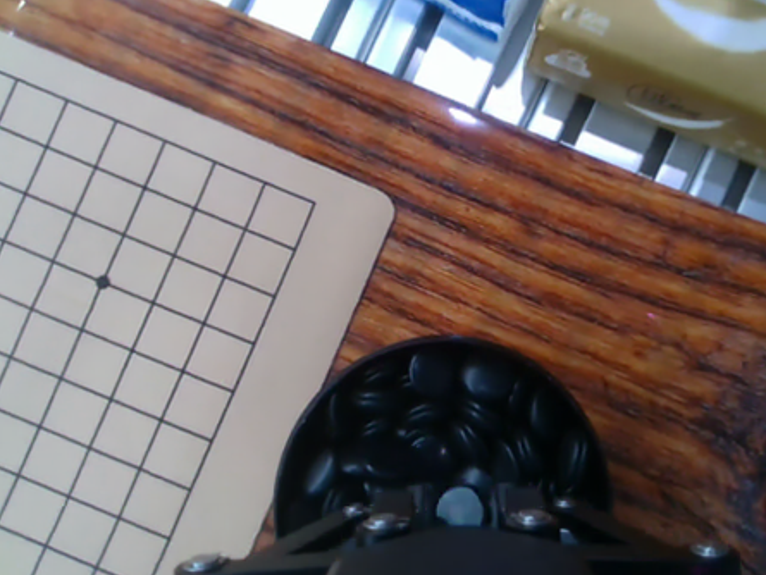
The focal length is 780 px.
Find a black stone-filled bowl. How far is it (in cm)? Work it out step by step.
Location: (444, 414)
Opposite edges: (288, 442), (586, 418)
Span in pixels = sqrt((586 - 288)**2 + (442 - 418)**2) = 299 px
True span ~ 11.4 cm
Distance from the camera = focal length * true span / span in pixels = 780 * 11.4 / 299 = 29.7 cm
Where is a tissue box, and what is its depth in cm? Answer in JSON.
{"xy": [744, 68], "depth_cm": 30.0}
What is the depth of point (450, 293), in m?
0.347
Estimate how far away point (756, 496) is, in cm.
34.5
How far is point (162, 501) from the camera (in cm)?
33.6
